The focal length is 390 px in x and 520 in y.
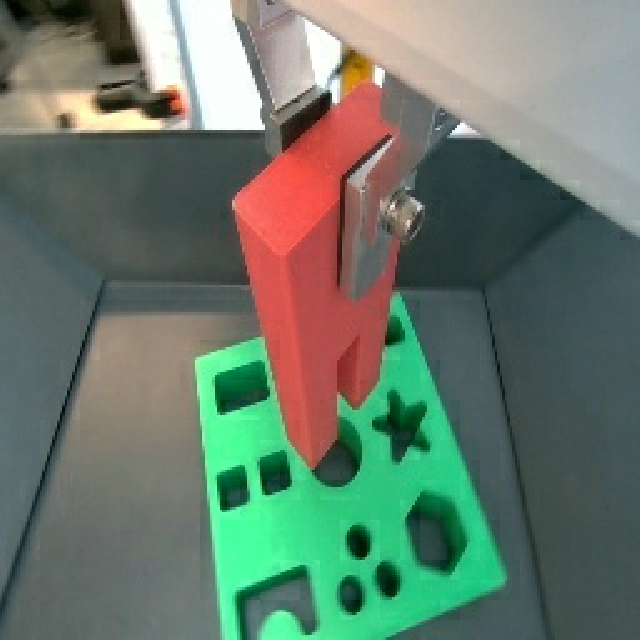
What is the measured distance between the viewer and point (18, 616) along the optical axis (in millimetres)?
354

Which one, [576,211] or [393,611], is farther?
[576,211]

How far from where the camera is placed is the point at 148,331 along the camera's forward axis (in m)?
0.48

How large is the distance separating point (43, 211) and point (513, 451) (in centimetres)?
56.6

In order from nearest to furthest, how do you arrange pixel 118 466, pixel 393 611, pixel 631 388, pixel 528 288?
pixel 393 611, pixel 631 388, pixel 118 466, pixel 528 288

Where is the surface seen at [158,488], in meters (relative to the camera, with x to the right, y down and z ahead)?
(-0.159, 0.131, 0.400)

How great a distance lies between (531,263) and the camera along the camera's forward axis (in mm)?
451

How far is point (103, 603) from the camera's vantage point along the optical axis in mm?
357

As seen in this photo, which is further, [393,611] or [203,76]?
[203,76]

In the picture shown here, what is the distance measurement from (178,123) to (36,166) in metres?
0.16

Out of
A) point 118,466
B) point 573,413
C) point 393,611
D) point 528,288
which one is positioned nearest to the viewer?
point 393,611

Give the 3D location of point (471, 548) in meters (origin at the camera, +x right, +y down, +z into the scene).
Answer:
(0.134, 0.145, 0.327)

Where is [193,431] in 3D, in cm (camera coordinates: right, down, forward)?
(-13.0, 9.1, 42.5)

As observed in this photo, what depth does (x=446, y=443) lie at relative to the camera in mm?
365

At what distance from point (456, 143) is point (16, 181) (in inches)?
18.84

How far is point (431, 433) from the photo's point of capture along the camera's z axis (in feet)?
1.21

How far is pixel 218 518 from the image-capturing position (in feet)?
1.11

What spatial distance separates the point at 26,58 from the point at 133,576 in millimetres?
2745

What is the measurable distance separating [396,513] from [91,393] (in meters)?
0.35

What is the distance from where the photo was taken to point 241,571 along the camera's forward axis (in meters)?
0.32

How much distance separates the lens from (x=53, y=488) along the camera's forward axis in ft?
1.31

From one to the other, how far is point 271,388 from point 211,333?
119mm

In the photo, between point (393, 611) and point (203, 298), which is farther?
point (203, 298)
